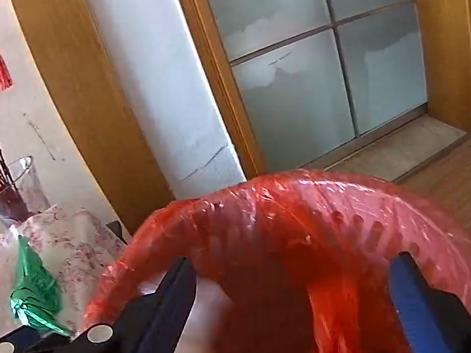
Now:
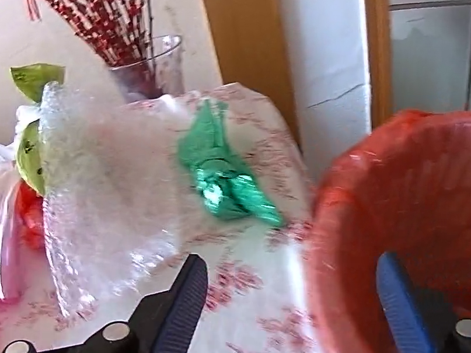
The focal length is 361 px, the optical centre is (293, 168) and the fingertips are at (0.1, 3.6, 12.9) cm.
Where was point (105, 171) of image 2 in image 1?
out of view
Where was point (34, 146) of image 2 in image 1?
out of view
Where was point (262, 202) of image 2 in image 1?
[47, 321]
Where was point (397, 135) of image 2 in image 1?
[146, 238]
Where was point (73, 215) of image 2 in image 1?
out of view
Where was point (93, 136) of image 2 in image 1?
out of view
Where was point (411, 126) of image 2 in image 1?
[162, 224]
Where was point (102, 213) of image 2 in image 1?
out of view
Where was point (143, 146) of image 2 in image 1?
out of view
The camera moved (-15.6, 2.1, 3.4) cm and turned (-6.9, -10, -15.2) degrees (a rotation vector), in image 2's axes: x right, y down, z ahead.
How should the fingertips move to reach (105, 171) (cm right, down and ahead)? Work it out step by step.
Match in image 1: out of view, so can't triangulate
Depth ≈ 24.8 cm
Right of the camera ≈ -14.3 cm
Down from the camera ≈ 0.2 cm
From the fingertips = (right, down, depth) − fingertips = (-14.3, 0.2, 24.8) − (0.1, 3.6, 12.9) = (-14.4, -3.4, 11.9) cm
Between the fingers? no
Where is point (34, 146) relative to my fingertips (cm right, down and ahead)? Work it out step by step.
Match in image 1: out of view, so can't triangulate
Depth ≈ 22.7 cm
Right of the camera ≈ -20.0 cm
Down from the camera ≈ -1.7 cm
From the fingertips = (right, down, depth) − fingertips = (-20.0, -1.7, 22.7) − (0.1, 3.6, 12.9) = (-20.1, -5.3, 9.8) cm
Between the fingers? no
